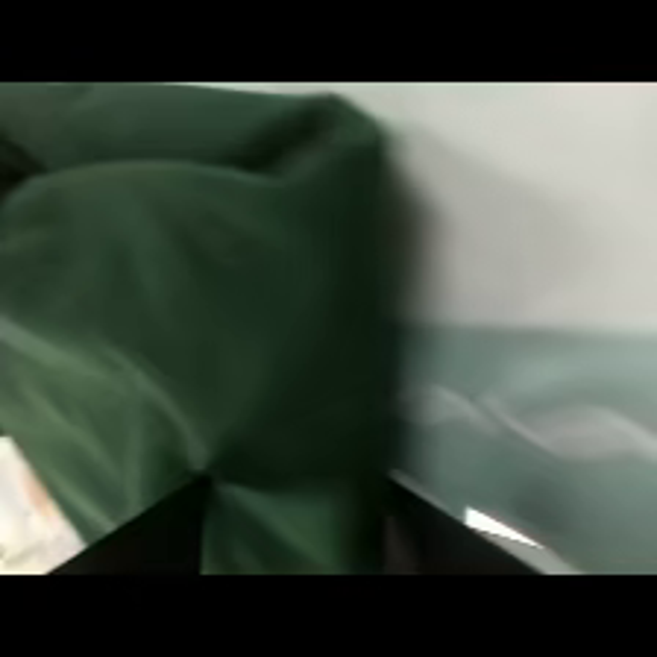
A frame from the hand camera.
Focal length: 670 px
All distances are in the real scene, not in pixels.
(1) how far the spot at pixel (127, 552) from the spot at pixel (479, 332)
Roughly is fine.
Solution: 8cm.
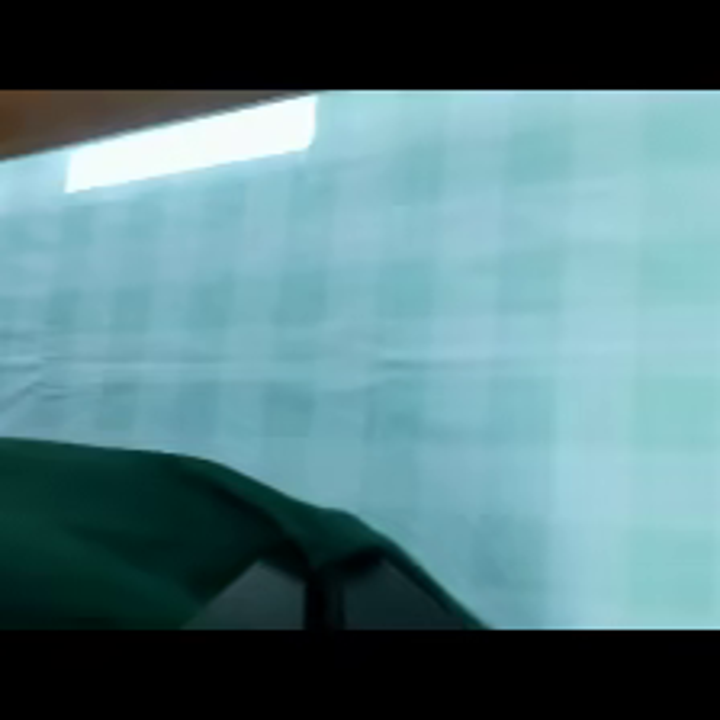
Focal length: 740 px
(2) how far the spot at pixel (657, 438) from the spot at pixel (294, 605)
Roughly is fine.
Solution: 29cm.
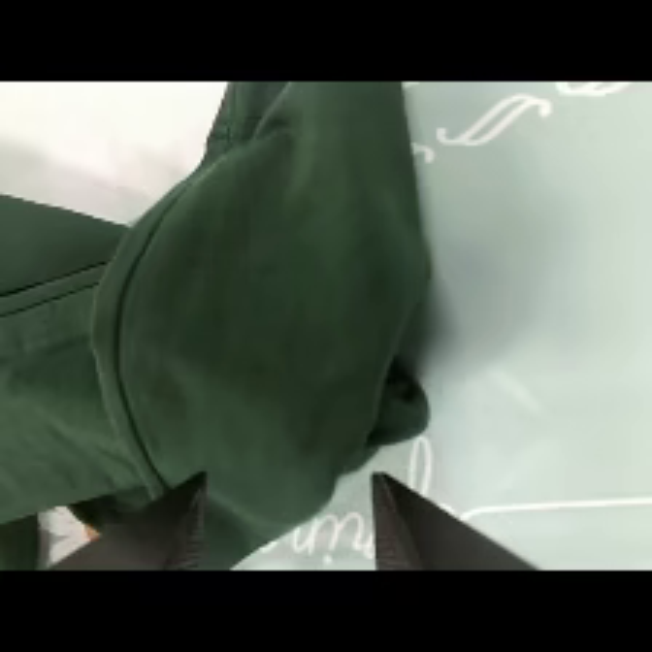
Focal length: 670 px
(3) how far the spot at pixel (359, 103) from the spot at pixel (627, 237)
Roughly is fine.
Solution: 9cm.
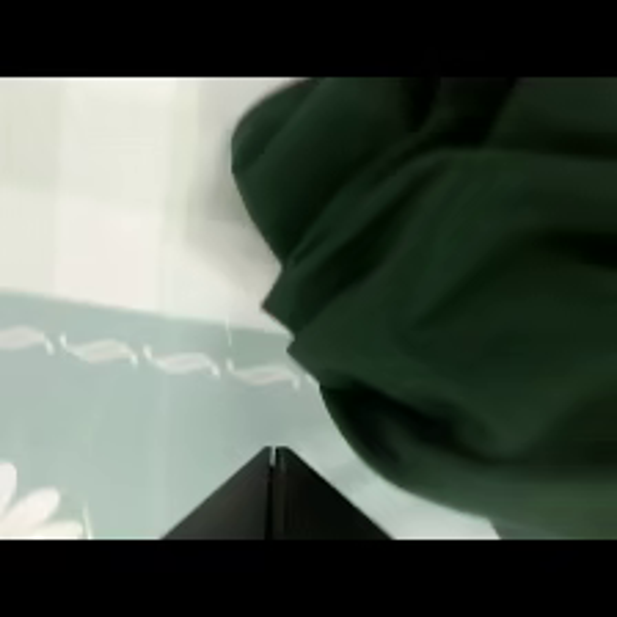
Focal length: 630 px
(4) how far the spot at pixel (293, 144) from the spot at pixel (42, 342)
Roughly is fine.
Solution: 15cm.
